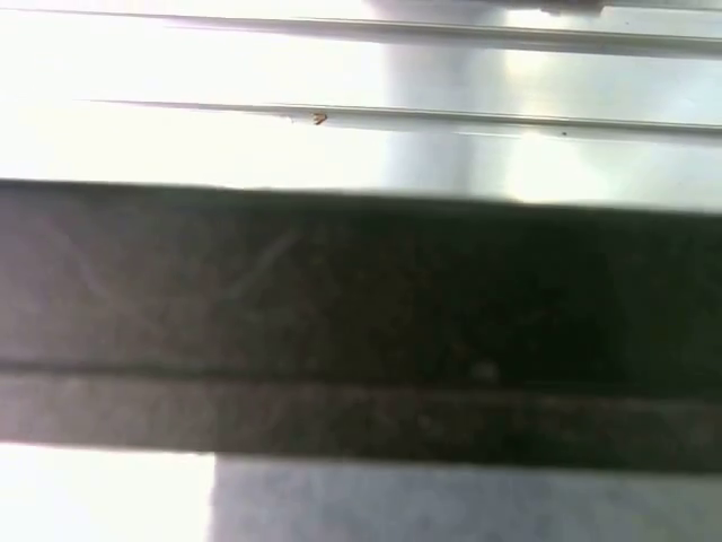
measured depth of the surface at x=376, y=130	21 cm.
the surface at x=245, y=143 z distance from camera	21 cm.
distance the surface at x=245, y=143 to the surface at x=288, y=146	2 cm.
distance from the surface at x=473, y=190 to the surface at x=608, y=138	7 cm.
the surface at x=473, y=190 camera depth	21 cm.
